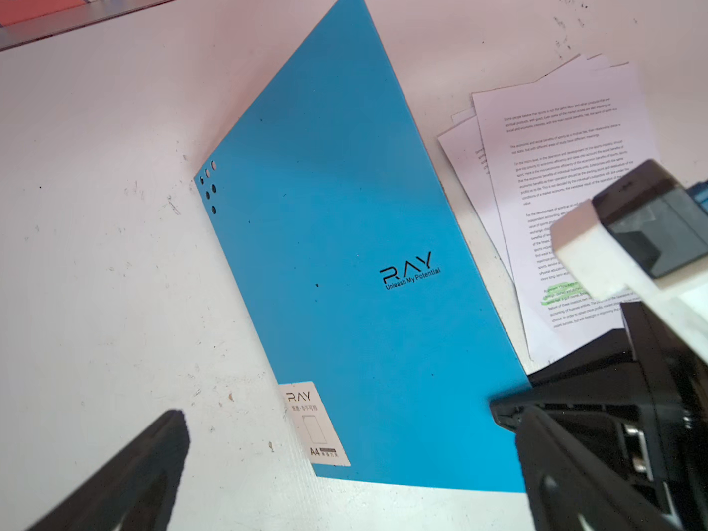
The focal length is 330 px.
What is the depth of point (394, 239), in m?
0.208
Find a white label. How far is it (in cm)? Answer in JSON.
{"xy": [304, 403], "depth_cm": 32.2}
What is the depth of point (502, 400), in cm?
19.5
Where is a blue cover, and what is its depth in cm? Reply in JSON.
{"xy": [331, 213], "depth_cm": 23.5}
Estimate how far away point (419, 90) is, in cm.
39.0
